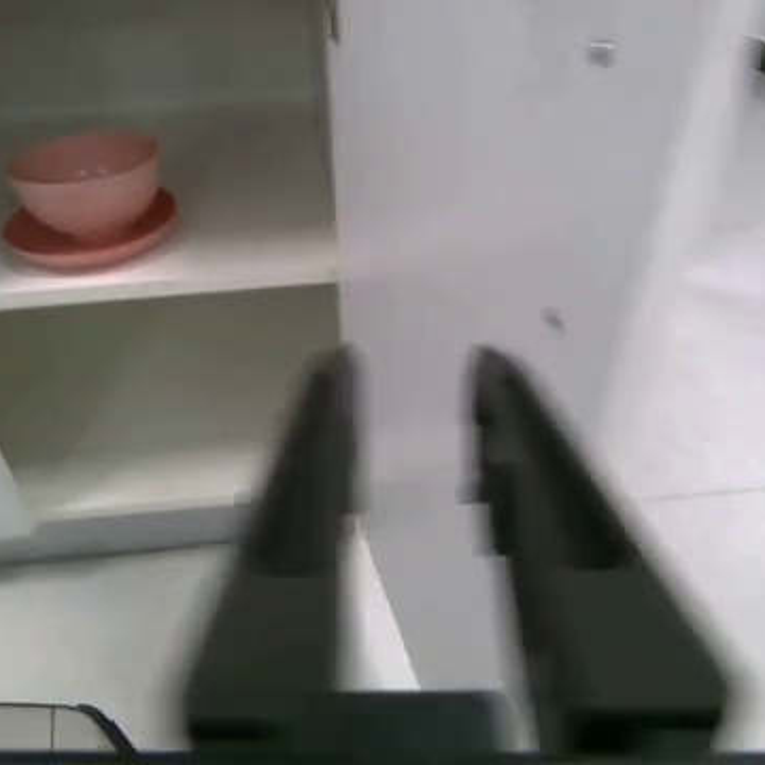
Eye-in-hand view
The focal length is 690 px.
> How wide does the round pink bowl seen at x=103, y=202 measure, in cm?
12.5
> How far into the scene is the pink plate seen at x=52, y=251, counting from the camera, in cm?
64.9
